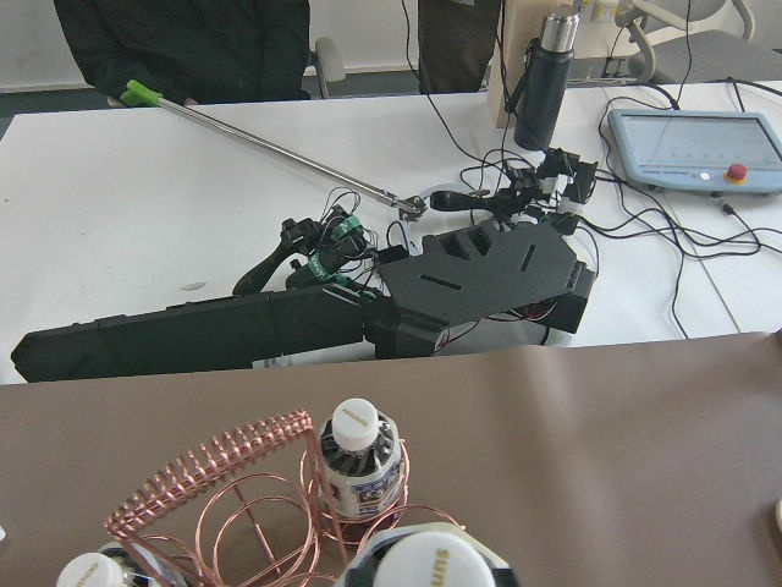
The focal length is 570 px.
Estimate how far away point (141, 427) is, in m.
0.587
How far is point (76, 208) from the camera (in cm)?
93.7
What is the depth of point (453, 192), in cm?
90.1
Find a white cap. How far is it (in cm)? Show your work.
Pixel: (354, 421)
Edge pixels: (355, 399), (355, 450)
Apparent span = 450 - 399 = 51 px
Actual span ≈ 3.3 cm
Depth = focal length · actual span / apparent span = 570 · 3.3 / 51 = 36.9 cm
